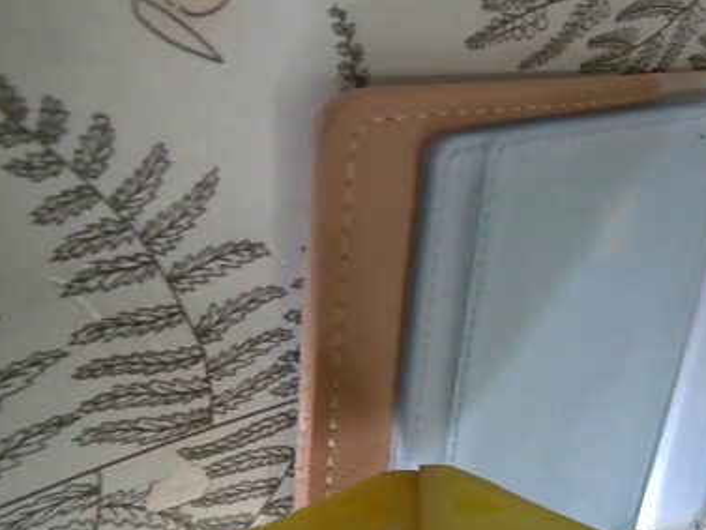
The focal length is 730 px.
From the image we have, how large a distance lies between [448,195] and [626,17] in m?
0.043

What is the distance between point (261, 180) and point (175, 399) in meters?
0.027

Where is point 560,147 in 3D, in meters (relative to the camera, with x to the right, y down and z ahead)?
(0.027, -0.015, 0.092)

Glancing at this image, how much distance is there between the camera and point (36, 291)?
0.071 metres

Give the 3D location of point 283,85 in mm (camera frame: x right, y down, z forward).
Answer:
(-7, -19, 76)

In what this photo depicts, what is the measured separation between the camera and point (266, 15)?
0.237 ft

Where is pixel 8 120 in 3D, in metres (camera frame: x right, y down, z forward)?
(-0.029, -0.012, 0.064)

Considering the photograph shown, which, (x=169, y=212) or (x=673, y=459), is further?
(x=673, y=459)

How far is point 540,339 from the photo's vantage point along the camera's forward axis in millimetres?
105

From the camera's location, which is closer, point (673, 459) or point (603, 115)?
point (603, 115)

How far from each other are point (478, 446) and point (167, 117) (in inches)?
2.58

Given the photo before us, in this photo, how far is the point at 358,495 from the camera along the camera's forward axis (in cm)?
8.4

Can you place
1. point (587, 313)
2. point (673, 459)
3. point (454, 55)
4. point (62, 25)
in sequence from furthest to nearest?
1. point (673, 459)
2. point (587, 313)
3. point (454, 55)
4. point (62, 25)

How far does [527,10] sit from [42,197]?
0.061 m

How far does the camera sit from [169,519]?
9.1 centimetres

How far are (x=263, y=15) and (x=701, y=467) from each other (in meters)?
0.142

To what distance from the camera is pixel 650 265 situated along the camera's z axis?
11.4cm

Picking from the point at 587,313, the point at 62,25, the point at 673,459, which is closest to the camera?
the point at 62,25

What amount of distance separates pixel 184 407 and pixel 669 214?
0.078 m

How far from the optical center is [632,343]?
0.397ft

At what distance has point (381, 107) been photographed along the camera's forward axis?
0.254 ft

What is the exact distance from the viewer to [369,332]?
0.089 meters

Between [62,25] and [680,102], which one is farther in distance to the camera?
[680,102]
